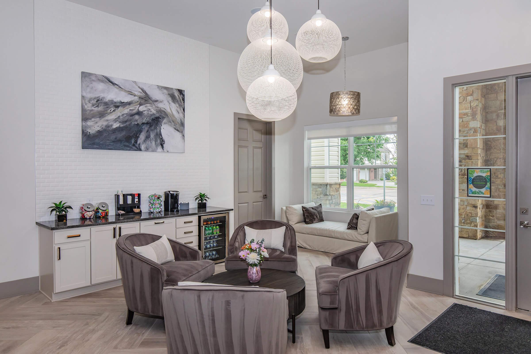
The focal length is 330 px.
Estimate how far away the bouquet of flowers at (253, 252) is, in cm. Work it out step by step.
Opposite edges: (240, 257), (264, 239)
True size ≈ 26.7 cm
Size in pixels = √((264 − 240)² + (257 − 239)²) = 30 px
Depth = focal length × true size ÷ size in pixels = 330 × 26.7 ÷ 30 = 293.7 cm
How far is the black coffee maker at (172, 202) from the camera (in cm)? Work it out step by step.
Opposite edges: (171, 190), (171, 211)
True size ≈ 30.7 cm
Size in pixels = 211 − 190 = 21 px
Depth = focal length × true size ÷ size in pixels = 330 × 30.7 ÷ 21 = 482.4 cm
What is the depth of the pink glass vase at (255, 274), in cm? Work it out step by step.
Opposite edges: (254, 266), (254, 283)
True size ≈ 15.1 cm
Size in pixels = 283 − 266 = 17 px
Depth = focal length × true size ÷ size in pixels = 330 × 15.1 ÷ 17 = 293.1 cm
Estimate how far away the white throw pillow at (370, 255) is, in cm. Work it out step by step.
Opposite edges: (357, 268), (383, 259)
True size ≈ 24.1 cm
Size in pixels = √((383 − 357)² + (268 − 259)²) = 28 px
Depth = focal length × true size ÷ size in pixels = 330 × 24.1 ÷ 28 = 284.0 cm
